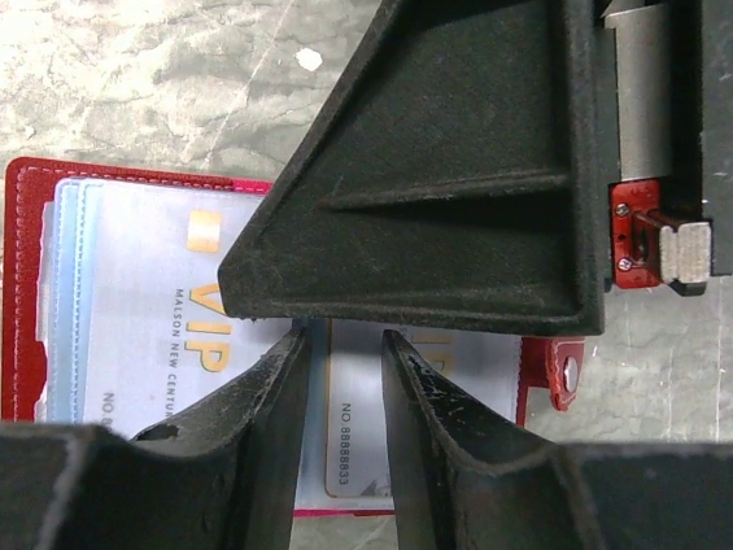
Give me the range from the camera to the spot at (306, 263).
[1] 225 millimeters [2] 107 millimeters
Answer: 2
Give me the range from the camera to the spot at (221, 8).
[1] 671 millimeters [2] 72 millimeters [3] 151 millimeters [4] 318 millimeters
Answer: 3
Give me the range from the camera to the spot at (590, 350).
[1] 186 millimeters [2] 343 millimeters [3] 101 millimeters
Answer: 1
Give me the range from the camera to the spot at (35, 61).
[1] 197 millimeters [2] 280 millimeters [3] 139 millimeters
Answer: 3
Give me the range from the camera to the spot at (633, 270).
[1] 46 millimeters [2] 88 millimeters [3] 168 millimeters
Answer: 2
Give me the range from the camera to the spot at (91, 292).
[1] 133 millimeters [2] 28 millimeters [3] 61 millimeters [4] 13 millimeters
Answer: 1
